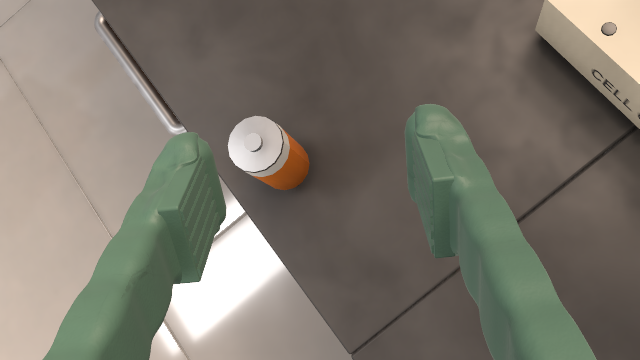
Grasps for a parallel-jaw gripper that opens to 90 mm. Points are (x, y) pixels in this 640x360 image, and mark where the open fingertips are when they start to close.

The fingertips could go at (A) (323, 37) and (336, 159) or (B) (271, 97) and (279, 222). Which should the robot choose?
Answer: B

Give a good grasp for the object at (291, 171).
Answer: [[246, 197], [303, 118]]

